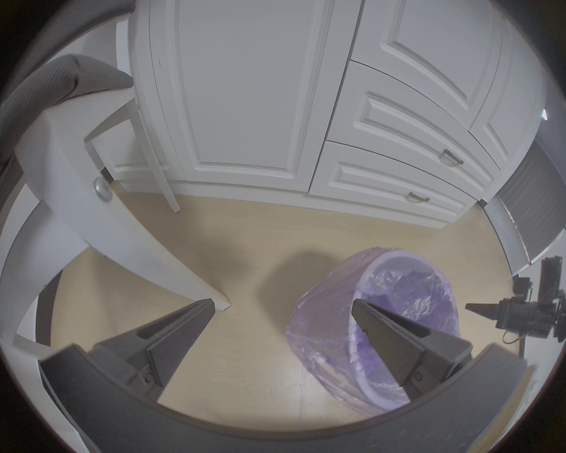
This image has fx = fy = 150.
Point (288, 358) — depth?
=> Close to 28.9cm.
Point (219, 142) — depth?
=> Close to 34.2cm.
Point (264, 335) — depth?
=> Close to 31.4cm.
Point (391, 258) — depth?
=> Close to 19.3cm.
